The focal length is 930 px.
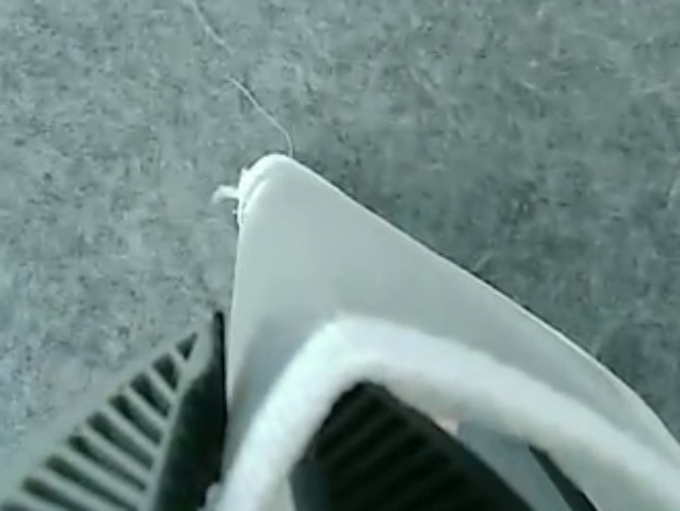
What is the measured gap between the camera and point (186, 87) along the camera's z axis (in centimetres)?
31.8

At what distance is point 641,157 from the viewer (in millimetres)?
336

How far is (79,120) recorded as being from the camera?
12.23 inches

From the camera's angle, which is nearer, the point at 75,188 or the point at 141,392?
the point at 141,392

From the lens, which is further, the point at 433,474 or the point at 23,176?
the point at 23,176

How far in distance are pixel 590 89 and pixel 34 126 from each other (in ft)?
0.642

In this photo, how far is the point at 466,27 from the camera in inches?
13.24

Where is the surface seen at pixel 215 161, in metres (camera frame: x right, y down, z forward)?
(-0.042, -0.032, 0.313)

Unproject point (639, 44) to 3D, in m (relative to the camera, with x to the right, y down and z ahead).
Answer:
(0.111, -0.078, 0.345)

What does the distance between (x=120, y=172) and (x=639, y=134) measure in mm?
184

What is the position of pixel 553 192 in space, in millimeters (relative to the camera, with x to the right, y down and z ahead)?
(75, -22, 328)

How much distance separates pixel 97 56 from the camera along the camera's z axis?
316 millimetres

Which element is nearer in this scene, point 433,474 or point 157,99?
point 433,474

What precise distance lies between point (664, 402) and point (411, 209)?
0.109m

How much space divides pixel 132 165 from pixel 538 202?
5.52 inches

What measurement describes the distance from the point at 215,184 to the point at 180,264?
0.098ft

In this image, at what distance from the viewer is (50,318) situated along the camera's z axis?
0.971 ft

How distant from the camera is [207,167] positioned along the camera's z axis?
0.313 meters

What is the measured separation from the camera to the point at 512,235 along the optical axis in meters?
0.323

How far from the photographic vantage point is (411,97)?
328mm

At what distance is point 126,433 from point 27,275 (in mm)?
205
